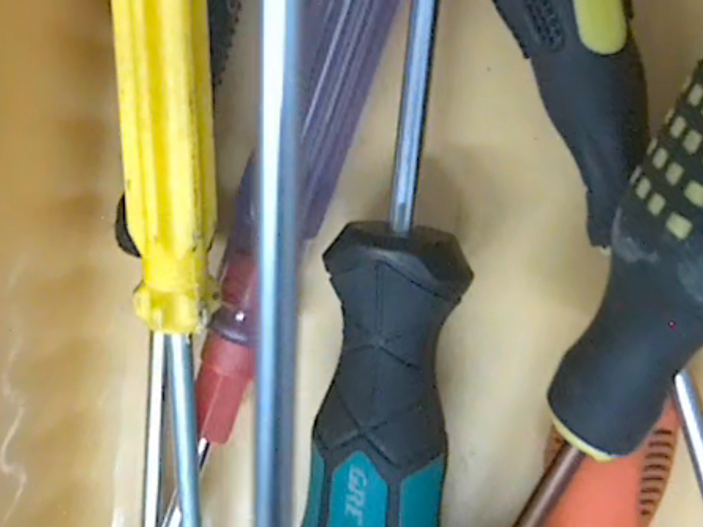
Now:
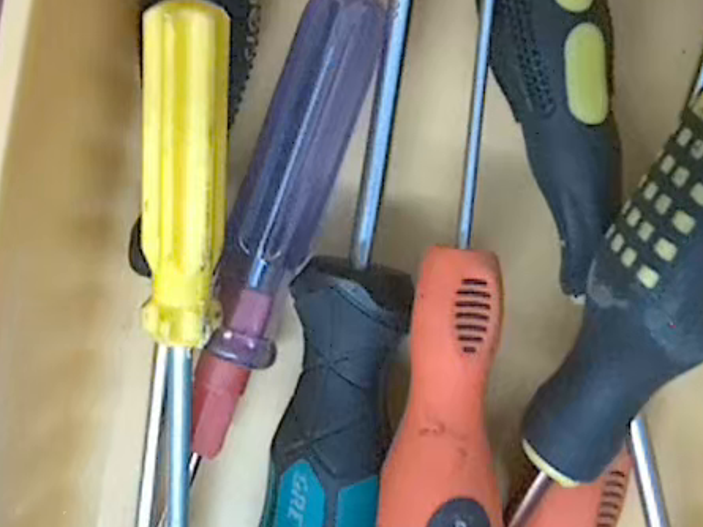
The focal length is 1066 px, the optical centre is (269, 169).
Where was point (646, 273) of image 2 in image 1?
[676, 222]
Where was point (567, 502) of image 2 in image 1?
[606, 474]
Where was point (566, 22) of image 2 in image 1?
out of view
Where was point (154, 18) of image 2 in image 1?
out of view
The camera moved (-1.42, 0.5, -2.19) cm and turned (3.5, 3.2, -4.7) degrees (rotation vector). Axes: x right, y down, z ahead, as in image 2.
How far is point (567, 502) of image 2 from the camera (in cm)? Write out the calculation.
Same point in image 1: (606, 474)
Lens distortion: small, but non-square pixels can throw off triangulation
Estimated depth ≈ 22.0 cm
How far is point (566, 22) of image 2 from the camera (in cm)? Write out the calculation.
Same point in image 1: out of view, so can't triangulate
Estimated depth ≈ 21.6 cm
